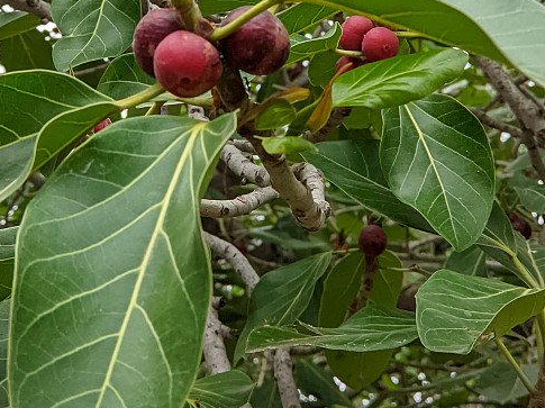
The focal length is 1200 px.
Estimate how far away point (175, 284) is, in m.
0.308
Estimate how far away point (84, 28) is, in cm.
48.9
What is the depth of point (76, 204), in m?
0.319
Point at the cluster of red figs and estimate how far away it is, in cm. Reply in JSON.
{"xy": [203, 55], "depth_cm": 33.0}
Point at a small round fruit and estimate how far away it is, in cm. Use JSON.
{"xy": [187, 64], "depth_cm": 32.7}
